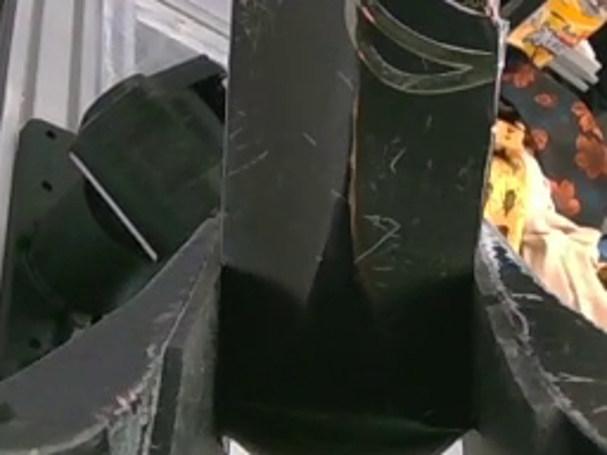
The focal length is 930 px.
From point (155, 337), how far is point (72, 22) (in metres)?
0.575

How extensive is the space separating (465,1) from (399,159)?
0.86 inches

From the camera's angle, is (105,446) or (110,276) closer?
(105,446)

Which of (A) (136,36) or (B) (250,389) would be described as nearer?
(B) (250,389)

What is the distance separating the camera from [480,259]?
121 mm

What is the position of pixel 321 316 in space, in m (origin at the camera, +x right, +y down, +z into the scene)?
(0.003, 0.011, 0.124)

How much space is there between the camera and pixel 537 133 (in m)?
0.886

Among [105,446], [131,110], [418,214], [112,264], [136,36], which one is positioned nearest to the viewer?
[105,446]

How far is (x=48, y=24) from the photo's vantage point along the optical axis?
614mm

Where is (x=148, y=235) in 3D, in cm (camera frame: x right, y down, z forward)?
(-6.6, 0.3, 40.7)

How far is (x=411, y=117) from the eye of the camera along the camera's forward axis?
11.8 cm

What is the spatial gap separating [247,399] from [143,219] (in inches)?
11.13

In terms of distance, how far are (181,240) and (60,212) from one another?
9.0 cm

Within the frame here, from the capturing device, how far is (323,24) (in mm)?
118

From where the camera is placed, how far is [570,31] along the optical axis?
0.998 meters

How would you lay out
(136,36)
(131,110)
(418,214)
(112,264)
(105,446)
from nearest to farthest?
(105,446)
(418,214)
(131,110)
(112,264)
(136,36)

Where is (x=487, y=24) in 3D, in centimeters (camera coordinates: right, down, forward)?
(2.3, -2.6, 11.5)

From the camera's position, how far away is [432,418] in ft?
0.411

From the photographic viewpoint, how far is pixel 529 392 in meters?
0.082

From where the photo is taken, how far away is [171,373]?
0.091m

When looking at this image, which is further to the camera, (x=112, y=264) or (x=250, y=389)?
(x=112, y=264)

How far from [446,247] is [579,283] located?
0.742m

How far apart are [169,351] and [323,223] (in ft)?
0.113
